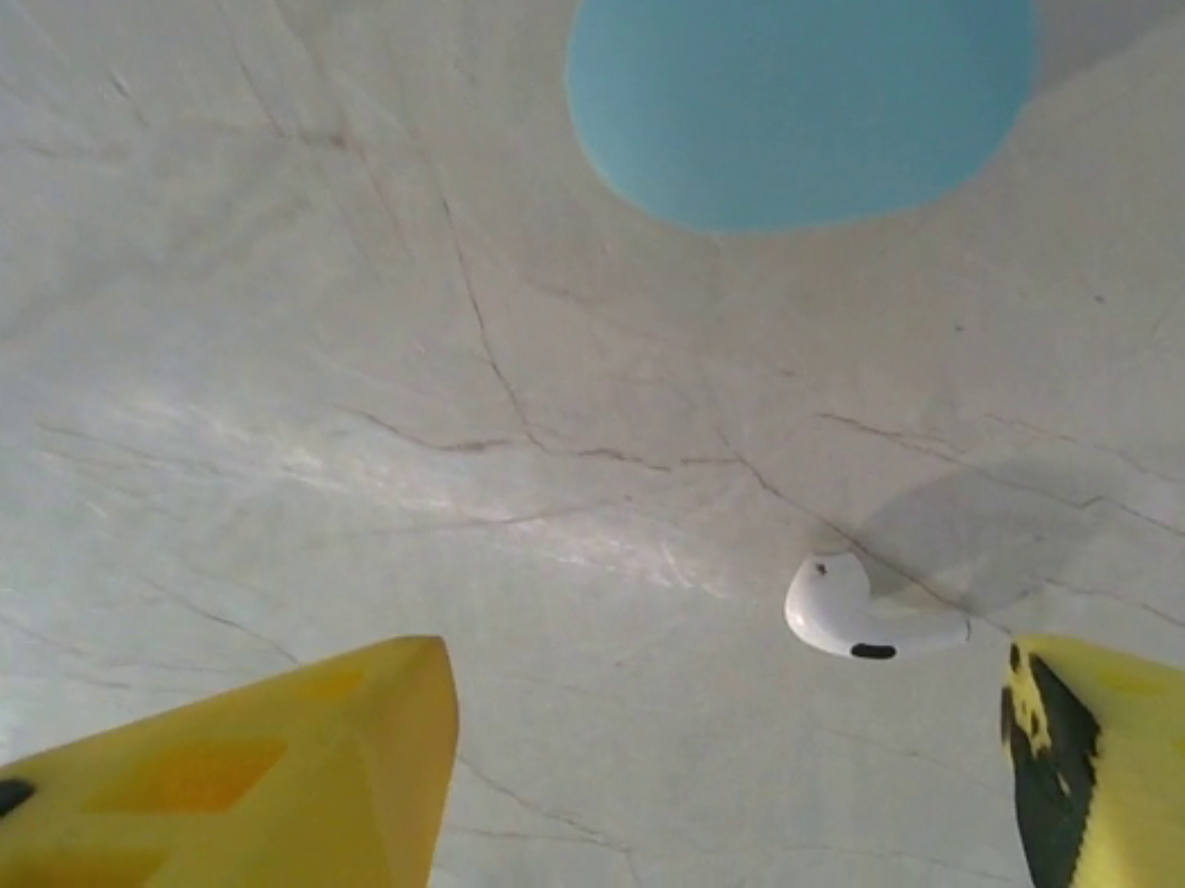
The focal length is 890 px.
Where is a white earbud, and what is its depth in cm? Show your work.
Position in the image: (830, 605)
Endpoints: (793, 579), (925, 649)
Span in the image = √((925 - 793)² + (649 - 579)²) = 149 px
Actual span ≈ 2.5 cm
Depth = focal length · actual span / span in the image = 890 · 2.5 / 149 = 14.9 cm
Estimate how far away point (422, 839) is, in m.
0.085
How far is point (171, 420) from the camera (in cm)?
15.2
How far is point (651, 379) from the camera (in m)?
0.148
